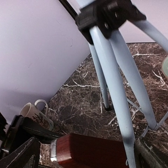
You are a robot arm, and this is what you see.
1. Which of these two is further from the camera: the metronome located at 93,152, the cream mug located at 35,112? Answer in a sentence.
Of the metronome located at 93,152 and the cream mug located at 35,112, the one sitting further away is the cream mug.
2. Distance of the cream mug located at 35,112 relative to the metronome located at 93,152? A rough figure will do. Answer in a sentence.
The segment joining the metronome located at 93,152 and the cream mug located at 35,112 has a length of 36 centimetres.
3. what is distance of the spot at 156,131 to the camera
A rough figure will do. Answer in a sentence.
Measured from the camera, the spot at 156,131 is 24 centimetres away.
